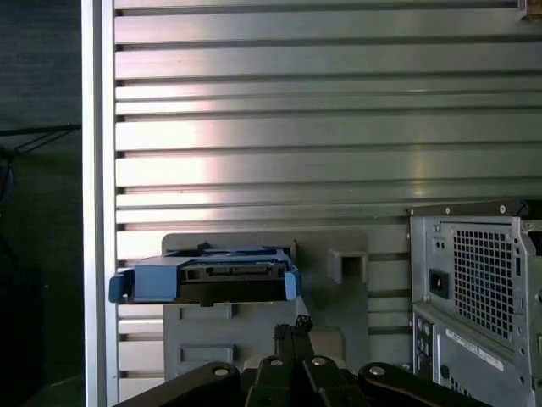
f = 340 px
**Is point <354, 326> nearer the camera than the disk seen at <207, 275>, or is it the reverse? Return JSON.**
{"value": "disk seen at <207, 275>"}

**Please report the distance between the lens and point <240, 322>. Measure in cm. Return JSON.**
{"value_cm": 35.1}

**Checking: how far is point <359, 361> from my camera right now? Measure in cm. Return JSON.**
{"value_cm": 35.4}

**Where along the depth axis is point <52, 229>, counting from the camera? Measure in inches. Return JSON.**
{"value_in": 46.7}

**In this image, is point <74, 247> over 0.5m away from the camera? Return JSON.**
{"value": true}

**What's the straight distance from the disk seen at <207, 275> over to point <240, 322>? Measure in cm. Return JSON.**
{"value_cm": 16.3}

